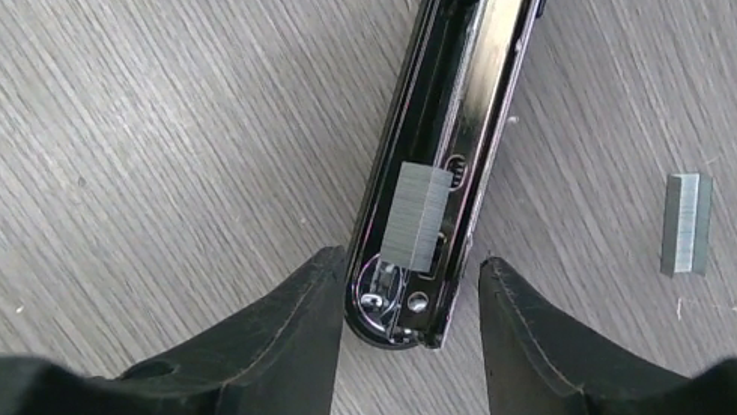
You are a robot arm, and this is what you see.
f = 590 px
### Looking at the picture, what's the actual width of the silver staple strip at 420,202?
~1.4 cm.

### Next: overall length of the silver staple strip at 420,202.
~2.8 cm.

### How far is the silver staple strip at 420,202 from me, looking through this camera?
~15.9 cm.

